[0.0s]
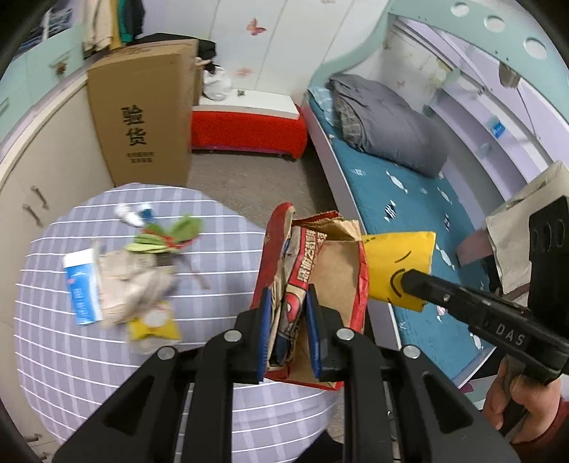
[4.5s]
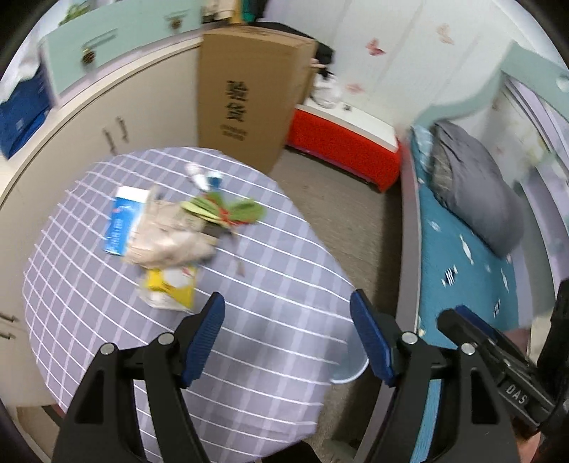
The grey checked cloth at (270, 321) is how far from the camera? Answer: 10.8 inches.
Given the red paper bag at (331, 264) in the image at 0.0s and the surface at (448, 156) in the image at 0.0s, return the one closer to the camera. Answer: The red paper bag at (331, 264) in the image at 0.0s.
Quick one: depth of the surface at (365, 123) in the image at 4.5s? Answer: 47.7 inches.
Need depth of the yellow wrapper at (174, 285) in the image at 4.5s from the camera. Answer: 8.4 inches.
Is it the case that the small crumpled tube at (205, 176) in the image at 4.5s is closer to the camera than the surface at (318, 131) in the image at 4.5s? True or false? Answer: True.
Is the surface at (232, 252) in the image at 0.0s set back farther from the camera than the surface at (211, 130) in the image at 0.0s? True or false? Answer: False.
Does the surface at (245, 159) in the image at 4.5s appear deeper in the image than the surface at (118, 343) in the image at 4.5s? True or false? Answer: True.
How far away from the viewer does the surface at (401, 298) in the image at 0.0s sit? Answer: 6.1 inches.
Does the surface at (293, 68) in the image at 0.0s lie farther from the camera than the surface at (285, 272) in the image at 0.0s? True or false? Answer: True.
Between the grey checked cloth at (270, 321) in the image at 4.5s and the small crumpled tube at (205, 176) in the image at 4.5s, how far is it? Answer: 10.1 inches.
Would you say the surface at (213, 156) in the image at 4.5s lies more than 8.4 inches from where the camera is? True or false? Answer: True.
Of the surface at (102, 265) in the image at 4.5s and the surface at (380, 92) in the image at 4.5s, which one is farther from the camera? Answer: The surface at (380, 92) in the image at 4.5s.
